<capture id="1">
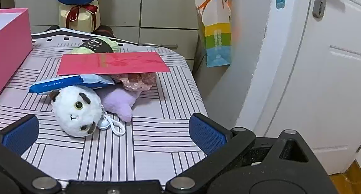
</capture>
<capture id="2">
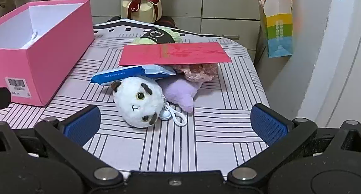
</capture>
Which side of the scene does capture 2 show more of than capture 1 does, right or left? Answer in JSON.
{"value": "left"}

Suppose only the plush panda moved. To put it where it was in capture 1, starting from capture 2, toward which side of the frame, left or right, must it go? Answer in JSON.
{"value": "left"}

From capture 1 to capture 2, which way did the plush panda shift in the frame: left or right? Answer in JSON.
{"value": "right"}

